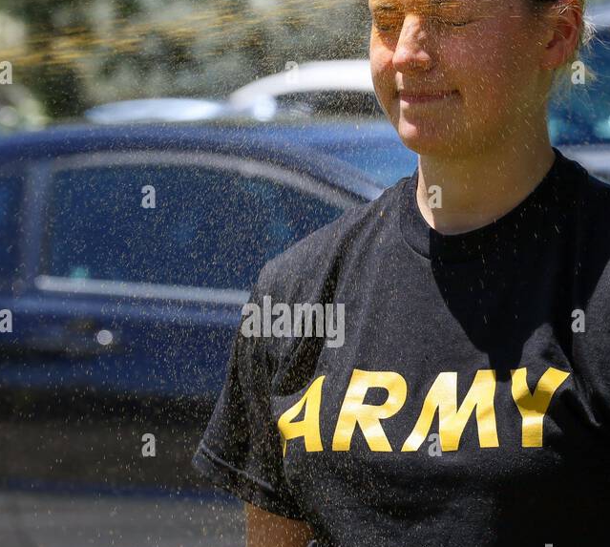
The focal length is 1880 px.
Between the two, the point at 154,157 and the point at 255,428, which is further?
the point at 154,157

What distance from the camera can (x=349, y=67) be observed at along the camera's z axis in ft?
9.73

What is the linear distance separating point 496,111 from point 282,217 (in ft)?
3.17

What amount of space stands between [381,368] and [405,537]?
0.17 metres

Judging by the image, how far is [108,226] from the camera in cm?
332

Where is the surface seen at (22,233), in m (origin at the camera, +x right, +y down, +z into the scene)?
(-0.79, -0.11, 5.29)

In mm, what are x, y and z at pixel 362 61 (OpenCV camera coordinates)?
(85, -314, 2814)

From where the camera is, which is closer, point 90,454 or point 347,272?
point 347,272

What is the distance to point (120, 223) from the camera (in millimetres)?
3104

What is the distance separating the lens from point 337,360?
193 centimetres

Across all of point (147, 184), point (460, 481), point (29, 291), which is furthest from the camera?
point (29, 291)

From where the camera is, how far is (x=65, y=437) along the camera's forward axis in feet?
16.1

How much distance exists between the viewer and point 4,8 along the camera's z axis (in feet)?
39.9

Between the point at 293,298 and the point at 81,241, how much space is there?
2.18m

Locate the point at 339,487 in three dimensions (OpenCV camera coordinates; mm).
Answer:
(35, 216, 1899)

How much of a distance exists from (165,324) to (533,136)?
145cm

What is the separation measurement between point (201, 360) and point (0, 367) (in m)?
2.46

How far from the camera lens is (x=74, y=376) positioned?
4915 millimetres

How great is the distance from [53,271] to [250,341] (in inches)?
111

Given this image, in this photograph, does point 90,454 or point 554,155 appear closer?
point 554,155

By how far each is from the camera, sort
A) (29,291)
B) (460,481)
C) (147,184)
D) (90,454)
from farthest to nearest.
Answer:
(29,291)
(90,454)
(147,184)
(460,481)

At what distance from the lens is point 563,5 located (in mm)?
1920

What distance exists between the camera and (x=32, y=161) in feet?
17.4
